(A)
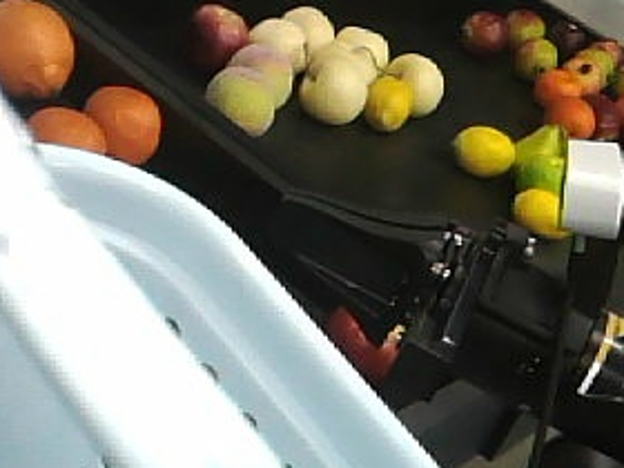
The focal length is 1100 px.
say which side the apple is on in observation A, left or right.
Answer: left
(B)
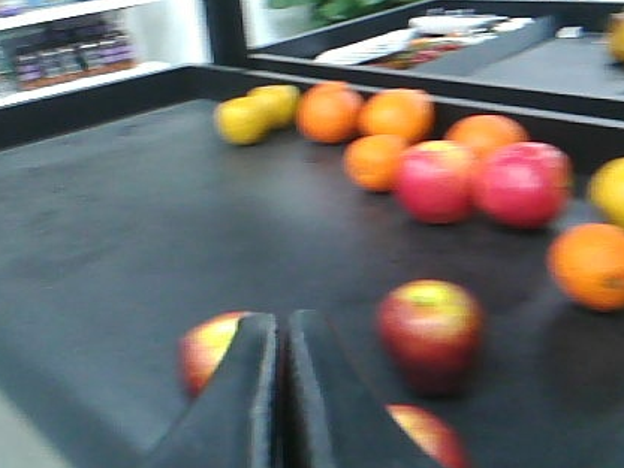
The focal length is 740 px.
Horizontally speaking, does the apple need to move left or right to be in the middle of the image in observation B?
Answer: left
